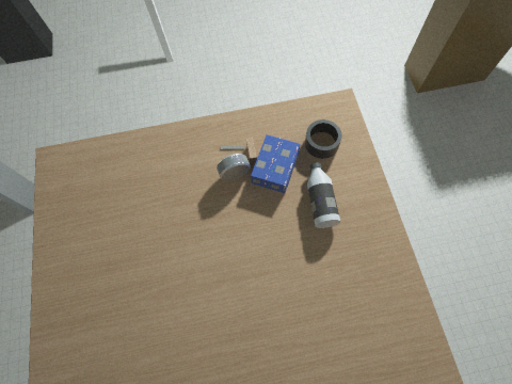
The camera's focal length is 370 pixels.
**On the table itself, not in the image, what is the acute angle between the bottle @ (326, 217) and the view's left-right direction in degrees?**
83 deg

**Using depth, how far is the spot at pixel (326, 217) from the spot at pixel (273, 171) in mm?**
184 millimeters

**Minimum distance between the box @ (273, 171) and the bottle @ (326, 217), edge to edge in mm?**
42 millimeters

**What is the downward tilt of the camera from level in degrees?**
67 deg

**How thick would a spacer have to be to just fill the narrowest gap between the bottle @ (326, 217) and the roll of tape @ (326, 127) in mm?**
36 millimeters

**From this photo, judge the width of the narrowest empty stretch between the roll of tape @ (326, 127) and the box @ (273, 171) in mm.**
24 millimeters

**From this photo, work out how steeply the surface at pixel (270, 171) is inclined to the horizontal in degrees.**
0 deg

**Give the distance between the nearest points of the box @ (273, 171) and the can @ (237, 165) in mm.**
12 millimeters

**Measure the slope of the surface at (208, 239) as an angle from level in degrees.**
0 deg

